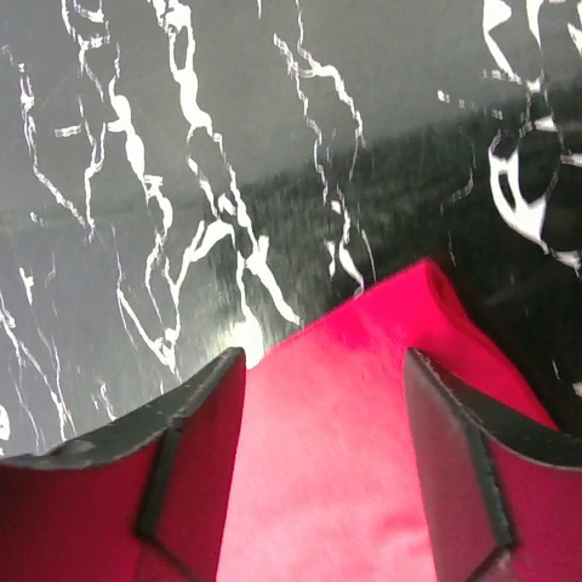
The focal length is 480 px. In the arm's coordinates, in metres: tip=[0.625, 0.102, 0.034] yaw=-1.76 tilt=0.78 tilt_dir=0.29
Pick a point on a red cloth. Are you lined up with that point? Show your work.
Red cloth: pixel (327, 503)
Where the gripper would land if lowered straight down: (333, 350)
Offset right in the image ≈ -0.004 m
Offset up in the image ≈ -0.060 m
Image right, in the arm's axes = (cos(yaw), sin(yaw)) = (cos(-1.76), sin(-1.76)) = (-0.188, -0.982)
Image up, in the arm's axes = (-sin(yaw), cos(yaw)) = (0.982, -0.188)
Move = offset right · image right + offset up · image up = -0.004 · (-0.188, -0.982) + (-0.060) · (0.982, -0.188) = (-0.058, 0.015) m
Goal = tip + move = (0.625, 0.102) + (-0.058, 0.015) = (0.567, 0.117) m
Length of the move = √((-0.058)² + 0.015²) = 0.060 m
Lined up (within 0.02 m)? 0.060 ≥ 0.02, so no
